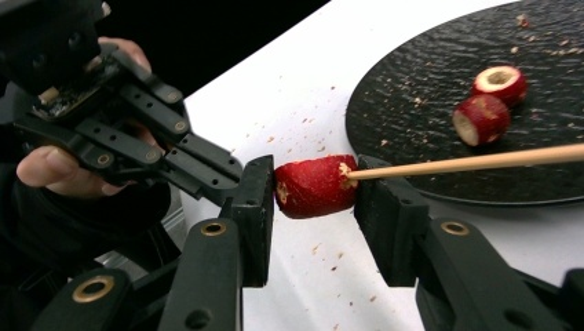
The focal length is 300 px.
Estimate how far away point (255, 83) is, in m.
0.450
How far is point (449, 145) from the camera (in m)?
0.197
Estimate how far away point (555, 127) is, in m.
0.172
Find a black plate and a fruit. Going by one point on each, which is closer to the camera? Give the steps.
Black plate: at (412, 87), depth ≈ 25.5 cm
Fruit: at (314, 189), depth ≈ 9.2 cm
Comparison: 9.2 < 25.5
Closer: fruit
